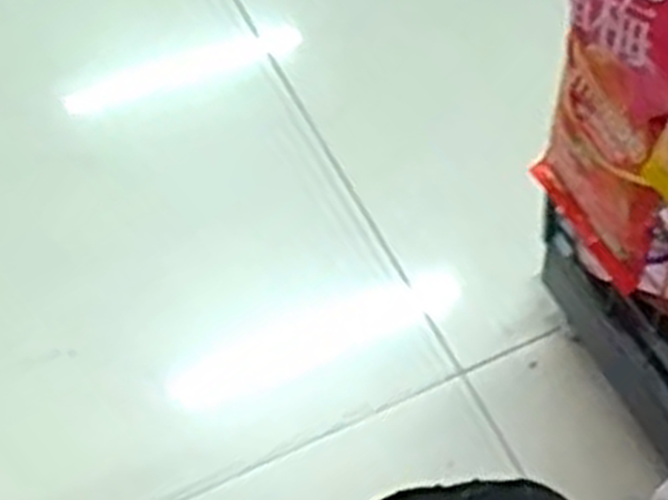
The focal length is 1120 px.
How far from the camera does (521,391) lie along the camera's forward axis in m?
1.087

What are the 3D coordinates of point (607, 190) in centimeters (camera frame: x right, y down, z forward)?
(20.0, -4.3, 80.8)

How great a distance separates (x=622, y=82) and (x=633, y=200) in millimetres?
115

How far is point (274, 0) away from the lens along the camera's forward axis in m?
1.710

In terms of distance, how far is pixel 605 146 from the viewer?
0.782m

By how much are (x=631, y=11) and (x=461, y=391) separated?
0.508 meters

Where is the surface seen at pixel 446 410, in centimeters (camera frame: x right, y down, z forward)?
(10.8, 15.3, 107.9)

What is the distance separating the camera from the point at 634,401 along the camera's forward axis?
1078mm

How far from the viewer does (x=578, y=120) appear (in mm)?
805

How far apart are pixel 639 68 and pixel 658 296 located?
0.855 feet

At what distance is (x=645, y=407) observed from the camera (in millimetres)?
1074

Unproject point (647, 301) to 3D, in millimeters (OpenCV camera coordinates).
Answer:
(252, 43, 885)

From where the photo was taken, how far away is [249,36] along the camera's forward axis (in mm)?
1836

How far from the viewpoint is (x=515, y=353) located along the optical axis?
107.8 centimetres

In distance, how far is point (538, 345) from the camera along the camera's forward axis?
1.085 metres

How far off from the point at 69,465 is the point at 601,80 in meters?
1.658

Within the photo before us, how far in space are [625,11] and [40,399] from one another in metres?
1.654
